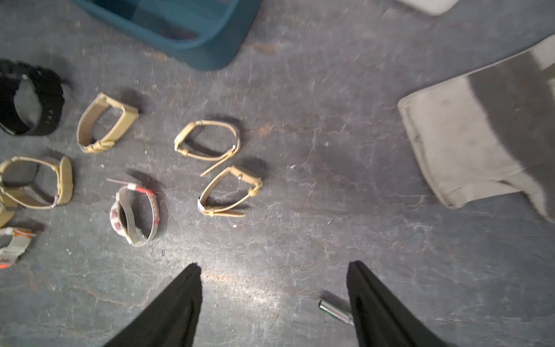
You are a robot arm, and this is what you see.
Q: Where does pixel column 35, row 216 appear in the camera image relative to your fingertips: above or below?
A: above
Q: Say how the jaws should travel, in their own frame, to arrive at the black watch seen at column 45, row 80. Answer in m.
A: 0.274 metres to the left; 0.073 metres up; 0.185 metres forward
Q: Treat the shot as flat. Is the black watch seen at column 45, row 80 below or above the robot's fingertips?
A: above
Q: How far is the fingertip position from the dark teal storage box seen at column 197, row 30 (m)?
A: 0.288 metres
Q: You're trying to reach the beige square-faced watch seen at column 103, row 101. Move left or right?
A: left
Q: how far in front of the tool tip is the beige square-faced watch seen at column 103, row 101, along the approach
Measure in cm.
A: 18.1 centimetres
